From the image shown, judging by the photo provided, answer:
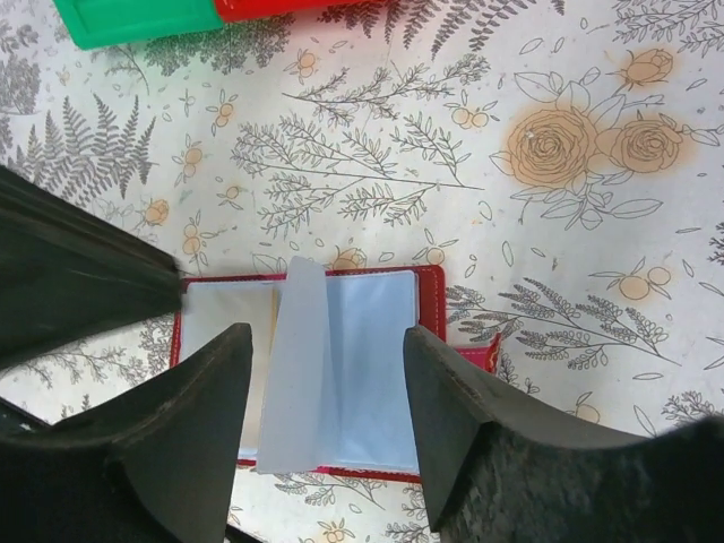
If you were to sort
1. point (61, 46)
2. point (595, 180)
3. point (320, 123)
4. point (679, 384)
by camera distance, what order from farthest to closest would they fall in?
point (61, 46)
point (320, 123)
point (595, 180)
point (679, 384)

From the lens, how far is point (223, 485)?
108mm

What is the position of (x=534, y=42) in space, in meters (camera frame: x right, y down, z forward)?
(0.089, -0.119, 0.260)

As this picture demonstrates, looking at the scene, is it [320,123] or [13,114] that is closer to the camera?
[320,123]

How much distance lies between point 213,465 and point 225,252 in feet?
0.674

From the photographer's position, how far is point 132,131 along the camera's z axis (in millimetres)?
336

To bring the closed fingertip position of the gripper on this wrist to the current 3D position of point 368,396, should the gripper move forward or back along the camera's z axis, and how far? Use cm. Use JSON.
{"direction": "forward", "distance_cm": 9.2}

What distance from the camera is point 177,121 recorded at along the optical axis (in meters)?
0.325

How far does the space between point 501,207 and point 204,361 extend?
183mm

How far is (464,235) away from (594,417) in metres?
0.101

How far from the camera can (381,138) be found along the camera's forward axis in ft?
0.905

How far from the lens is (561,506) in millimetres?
54

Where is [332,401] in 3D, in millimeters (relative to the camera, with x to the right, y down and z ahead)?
(-15, 65, 244)

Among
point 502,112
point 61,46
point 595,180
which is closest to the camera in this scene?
point 595,180

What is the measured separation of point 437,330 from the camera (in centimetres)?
24.1

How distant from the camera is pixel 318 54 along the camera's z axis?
300 mm

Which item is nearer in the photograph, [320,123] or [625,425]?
[625,425]

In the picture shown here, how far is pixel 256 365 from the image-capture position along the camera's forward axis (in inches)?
10.38

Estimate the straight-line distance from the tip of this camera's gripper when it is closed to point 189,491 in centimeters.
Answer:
7.1

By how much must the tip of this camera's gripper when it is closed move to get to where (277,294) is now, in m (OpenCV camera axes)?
(-0.036, -0.007, 0.118)

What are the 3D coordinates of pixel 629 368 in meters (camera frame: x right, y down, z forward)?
(0.115, 0.042, 0.218)

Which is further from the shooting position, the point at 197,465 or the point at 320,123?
the point at 320,123

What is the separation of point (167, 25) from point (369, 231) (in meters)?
0.182

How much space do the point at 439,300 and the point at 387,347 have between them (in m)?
0.035

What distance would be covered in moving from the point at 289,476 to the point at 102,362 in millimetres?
148

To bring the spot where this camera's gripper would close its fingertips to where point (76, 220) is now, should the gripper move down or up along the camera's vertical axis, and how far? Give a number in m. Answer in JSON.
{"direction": "up", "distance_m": 0.033}

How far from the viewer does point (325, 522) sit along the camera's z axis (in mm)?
242
